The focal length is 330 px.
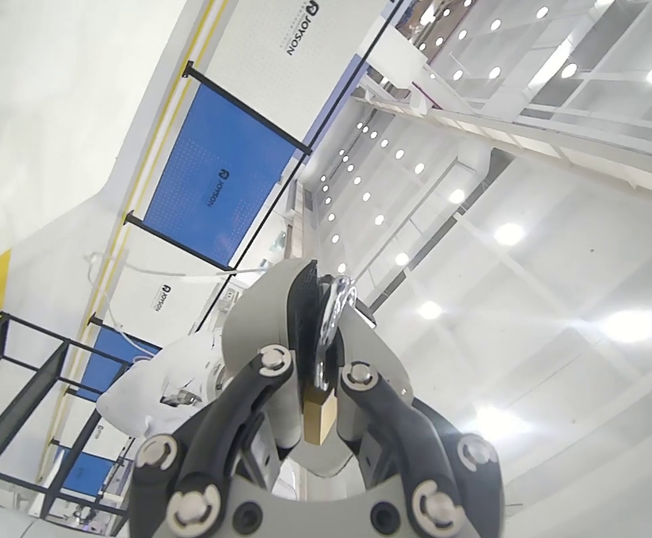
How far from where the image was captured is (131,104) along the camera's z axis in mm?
477

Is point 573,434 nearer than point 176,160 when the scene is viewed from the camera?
No

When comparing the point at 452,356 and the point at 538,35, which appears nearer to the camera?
the point at 452,356

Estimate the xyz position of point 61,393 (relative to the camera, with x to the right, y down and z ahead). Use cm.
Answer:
(-323.7, 151.1, 369.6)

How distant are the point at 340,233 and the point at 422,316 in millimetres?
5032

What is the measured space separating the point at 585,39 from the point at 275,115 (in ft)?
34.394

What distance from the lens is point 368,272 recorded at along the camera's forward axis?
37.397 ft

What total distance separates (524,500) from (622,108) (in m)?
8.679

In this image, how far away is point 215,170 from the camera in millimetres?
3031

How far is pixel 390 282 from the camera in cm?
1077.6

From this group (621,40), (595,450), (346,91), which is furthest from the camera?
(621,40)

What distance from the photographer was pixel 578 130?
7.217m

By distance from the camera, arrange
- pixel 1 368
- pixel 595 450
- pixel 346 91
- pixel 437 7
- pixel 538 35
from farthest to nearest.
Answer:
pixel 437 7, pixel 538 35, pixel 595 450, pixel 346 91, pixel 1 368

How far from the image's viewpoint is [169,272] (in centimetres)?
359.3

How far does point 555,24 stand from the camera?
29.324ft

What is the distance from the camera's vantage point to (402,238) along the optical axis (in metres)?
11.054

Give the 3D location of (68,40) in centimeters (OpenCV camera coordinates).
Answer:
(-22.2, -19.7, 27.1)

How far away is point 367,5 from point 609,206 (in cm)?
702.1

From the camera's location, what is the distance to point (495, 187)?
935.9 centimetres

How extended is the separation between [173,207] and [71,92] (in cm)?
316.0

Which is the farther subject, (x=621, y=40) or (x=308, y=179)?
(x=308, y=179)

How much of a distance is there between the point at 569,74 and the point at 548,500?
33.692 feet

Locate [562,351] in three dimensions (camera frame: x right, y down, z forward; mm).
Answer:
(4979, 1724, 6558)
